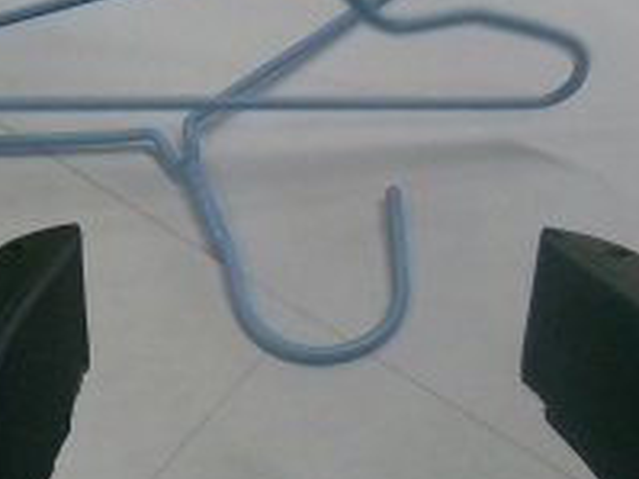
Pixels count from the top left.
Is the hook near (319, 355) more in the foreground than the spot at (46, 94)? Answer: yes
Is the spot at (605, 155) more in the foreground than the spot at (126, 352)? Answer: no
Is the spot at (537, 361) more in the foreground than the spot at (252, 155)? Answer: yes
